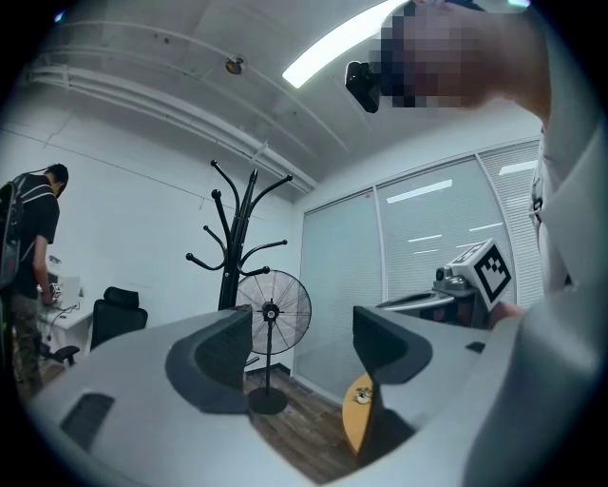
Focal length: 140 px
[request] Is the stand at column 234, row 256 nearer than 1 m to the camera or not?
[reply] yes
[request] Please report the distance between the lens and the spot at pixel column 309, row 204. Measure in m.
[reply] Approximately 2.13 m.
